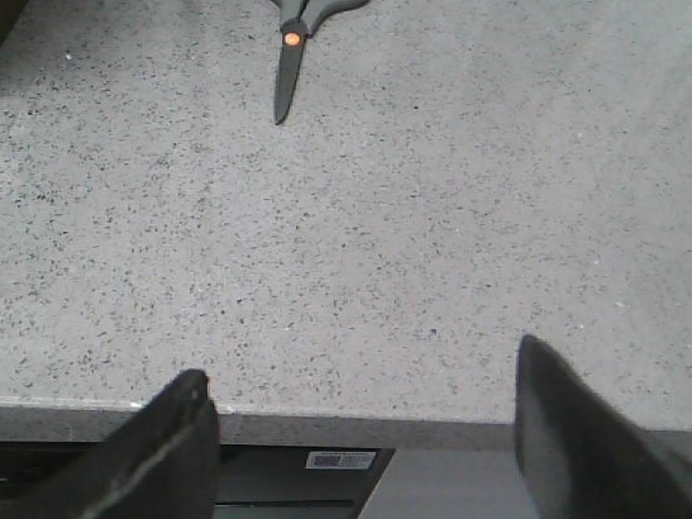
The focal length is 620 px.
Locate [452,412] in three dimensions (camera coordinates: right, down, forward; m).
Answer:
(0.049, 0.070, 0.287)

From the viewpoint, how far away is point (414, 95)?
1.378ft

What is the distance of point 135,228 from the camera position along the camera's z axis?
322mm

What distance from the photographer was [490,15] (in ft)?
1.627

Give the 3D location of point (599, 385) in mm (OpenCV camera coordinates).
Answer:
(123, 61, 306)

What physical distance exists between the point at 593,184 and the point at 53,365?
32.0 centimetres

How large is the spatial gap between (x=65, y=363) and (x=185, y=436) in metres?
0.201

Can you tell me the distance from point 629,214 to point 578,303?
8.4cm

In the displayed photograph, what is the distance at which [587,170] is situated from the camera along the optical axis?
0.399 metres

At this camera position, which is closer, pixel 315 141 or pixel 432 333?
pixel 432 333

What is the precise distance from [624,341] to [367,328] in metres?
0.135

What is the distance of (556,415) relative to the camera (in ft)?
0.318

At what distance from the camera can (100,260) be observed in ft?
1.011

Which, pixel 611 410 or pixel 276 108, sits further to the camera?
pixel 276 108

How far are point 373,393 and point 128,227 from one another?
15.0cm

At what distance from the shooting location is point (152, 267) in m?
0.309

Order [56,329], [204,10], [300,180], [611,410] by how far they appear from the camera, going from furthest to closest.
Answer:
1. [204,10]
2. [300,180]
3. [56,329]
4. [611,410]

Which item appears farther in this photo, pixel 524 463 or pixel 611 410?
pixel 524 463

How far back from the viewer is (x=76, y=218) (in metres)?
0.320

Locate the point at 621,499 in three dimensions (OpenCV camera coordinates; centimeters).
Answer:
(3.4, 2.9, 7.7)

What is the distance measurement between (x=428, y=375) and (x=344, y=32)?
0.900 feet

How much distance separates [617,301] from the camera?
1.109 feet

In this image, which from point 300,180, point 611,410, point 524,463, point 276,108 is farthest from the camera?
point 276,108
